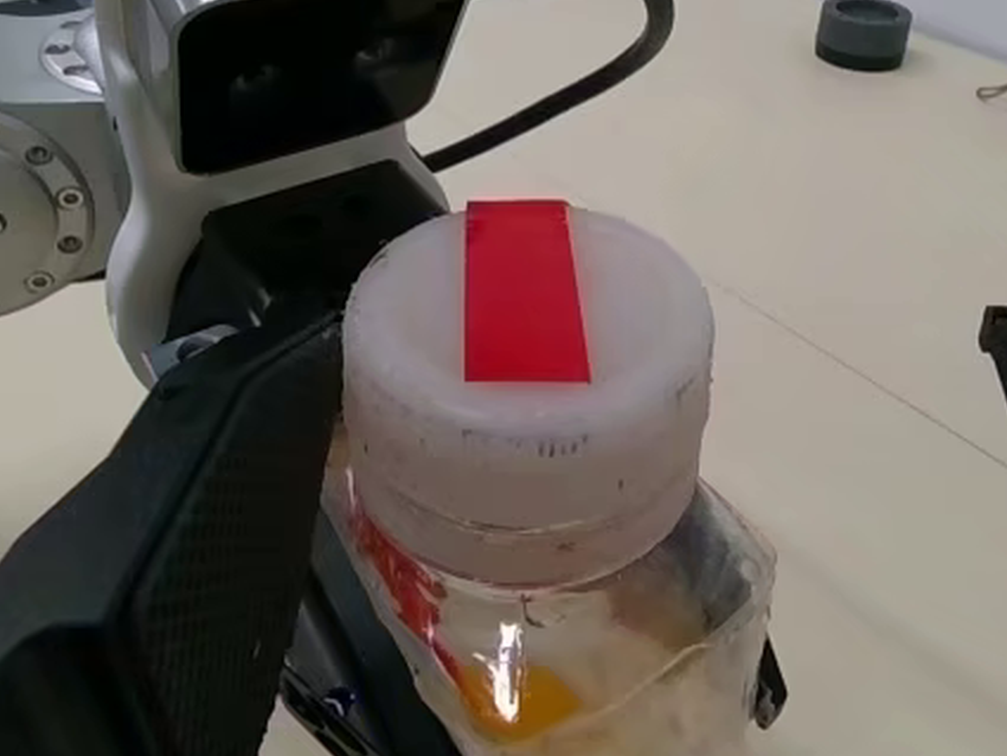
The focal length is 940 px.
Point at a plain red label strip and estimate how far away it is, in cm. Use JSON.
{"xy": [527, 337], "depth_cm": 10.0}
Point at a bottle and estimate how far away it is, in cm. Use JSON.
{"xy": [569, 591], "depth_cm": 10.2}
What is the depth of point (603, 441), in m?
0.092
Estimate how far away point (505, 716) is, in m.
0.103
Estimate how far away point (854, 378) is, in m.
0.380
